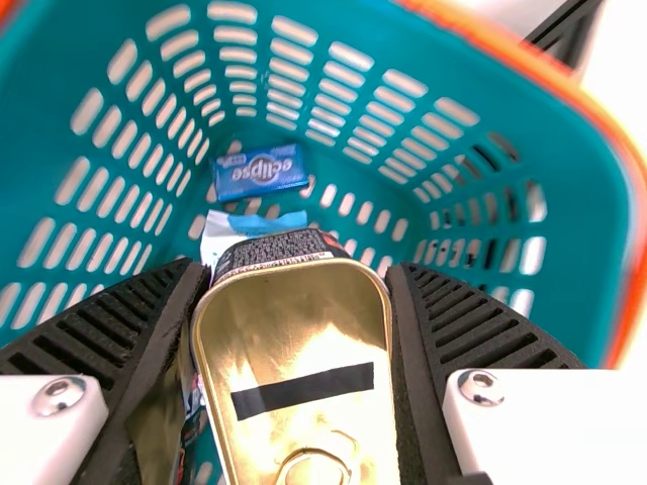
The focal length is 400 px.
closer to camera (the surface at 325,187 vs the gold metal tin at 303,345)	The gold metal tin at 303,345.
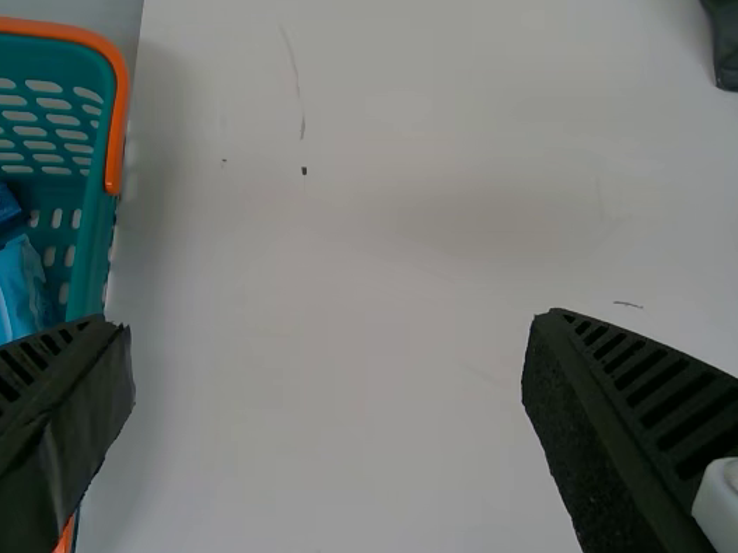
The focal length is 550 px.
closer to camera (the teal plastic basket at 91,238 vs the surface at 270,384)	The teal plastic basket at 91,238.
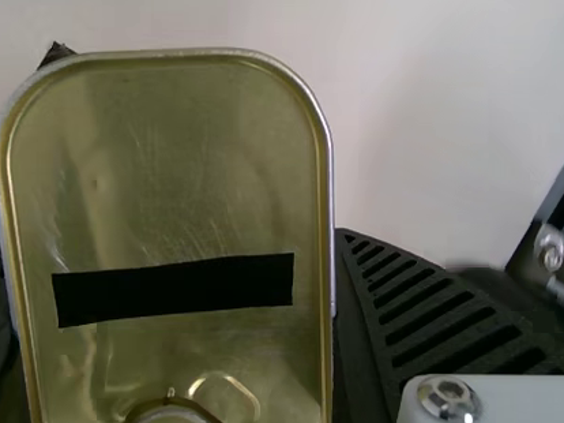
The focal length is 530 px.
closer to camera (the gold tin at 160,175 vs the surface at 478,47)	The gold tin at 160,175.
